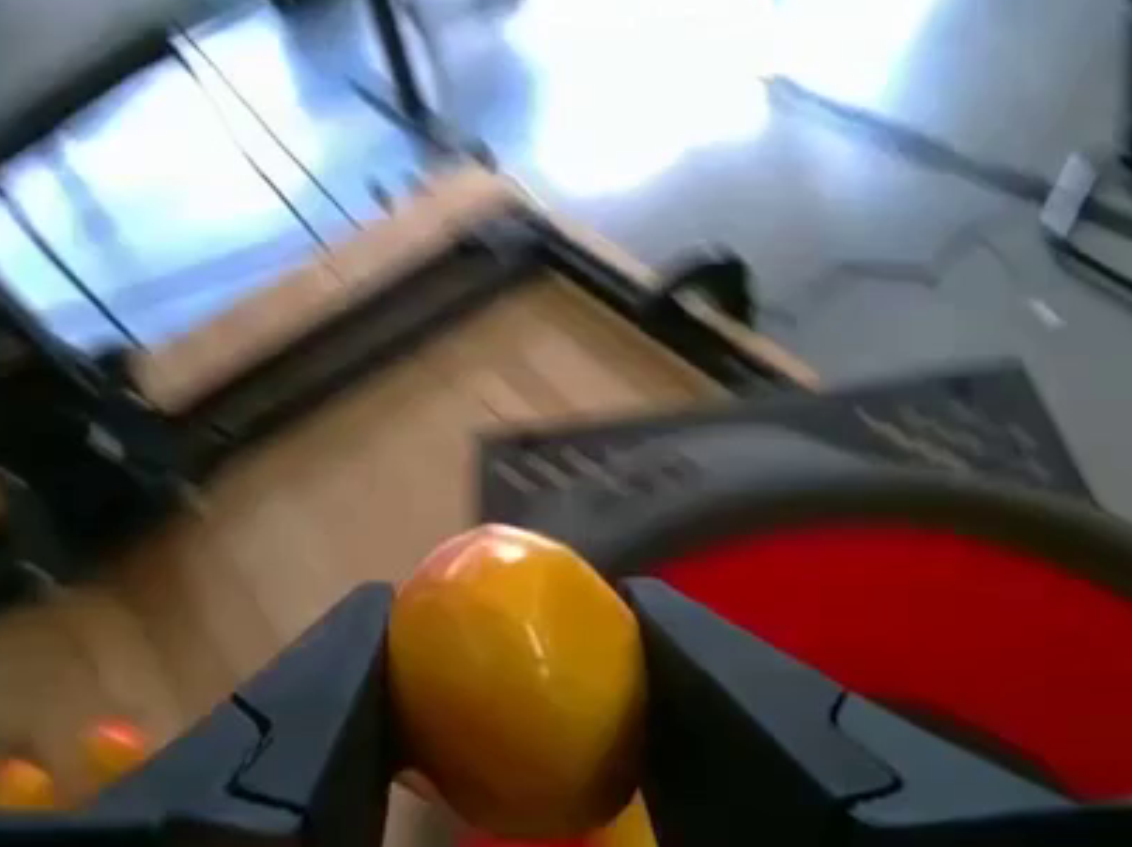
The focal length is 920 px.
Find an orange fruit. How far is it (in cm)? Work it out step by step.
Position in the image: (516, 662)
Edges: (515, 530), (515, 837)
Size in the image = 837 - 530 = 307 px
Physical size: about 2.9 cm
Distance = focal length * physical size / size in the image = 920 * 2.9 / 307 = 8.7 cm
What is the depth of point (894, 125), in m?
2.045
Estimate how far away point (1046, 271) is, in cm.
164.2
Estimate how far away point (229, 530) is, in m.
0.590
